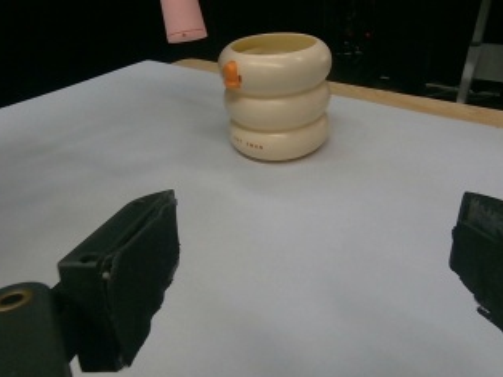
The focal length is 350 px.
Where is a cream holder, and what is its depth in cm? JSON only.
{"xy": [274, 64], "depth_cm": 27.8}
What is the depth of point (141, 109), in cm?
46.4
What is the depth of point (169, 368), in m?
0.179
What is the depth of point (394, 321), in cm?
19.2
